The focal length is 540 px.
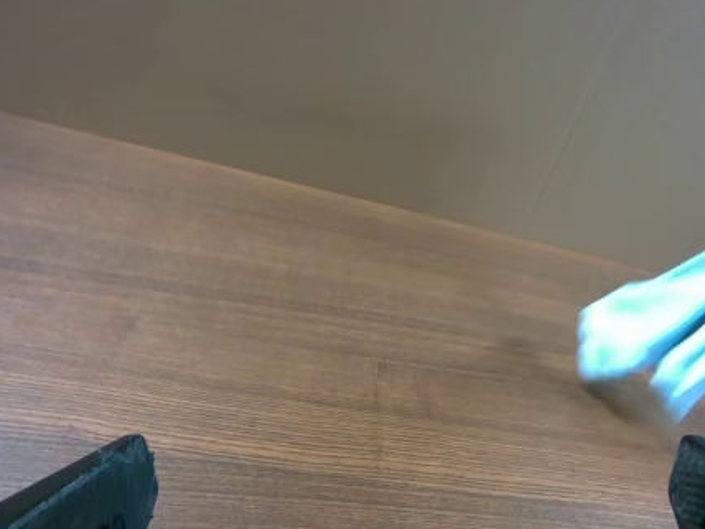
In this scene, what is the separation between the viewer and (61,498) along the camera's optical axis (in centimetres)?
7.6

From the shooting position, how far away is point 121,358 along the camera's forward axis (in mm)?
335

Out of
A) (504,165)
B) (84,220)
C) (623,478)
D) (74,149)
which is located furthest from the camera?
(504,165)

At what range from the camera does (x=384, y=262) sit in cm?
51.3

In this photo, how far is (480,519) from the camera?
0.948ft

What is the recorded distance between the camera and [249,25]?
0.539 meters

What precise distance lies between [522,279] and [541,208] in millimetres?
125

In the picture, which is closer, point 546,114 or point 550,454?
point 550,454

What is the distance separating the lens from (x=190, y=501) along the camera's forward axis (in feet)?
0.869

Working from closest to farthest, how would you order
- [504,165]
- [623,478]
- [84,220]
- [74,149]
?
[623,478]
[84,220]
[74,149]
[504,165]

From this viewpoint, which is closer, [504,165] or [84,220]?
[84,220]

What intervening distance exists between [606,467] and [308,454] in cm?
20.6

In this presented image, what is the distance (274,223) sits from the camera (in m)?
0.526

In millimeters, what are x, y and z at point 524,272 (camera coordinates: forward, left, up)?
(572, -190, -9)

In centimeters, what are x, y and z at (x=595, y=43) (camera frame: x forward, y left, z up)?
(53.3, -25.4, 23.1)

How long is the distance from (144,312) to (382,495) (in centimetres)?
19.9

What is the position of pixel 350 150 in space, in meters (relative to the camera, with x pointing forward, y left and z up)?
(0.601, 0.001, 0.126)

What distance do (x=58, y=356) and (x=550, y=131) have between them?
0.511 meters

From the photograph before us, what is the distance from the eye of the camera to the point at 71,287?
379 mm

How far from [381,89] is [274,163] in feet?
0.472

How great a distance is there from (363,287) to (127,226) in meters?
0.198

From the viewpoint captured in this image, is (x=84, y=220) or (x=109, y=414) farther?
(x=84, y=220)

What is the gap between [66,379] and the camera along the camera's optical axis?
312mm
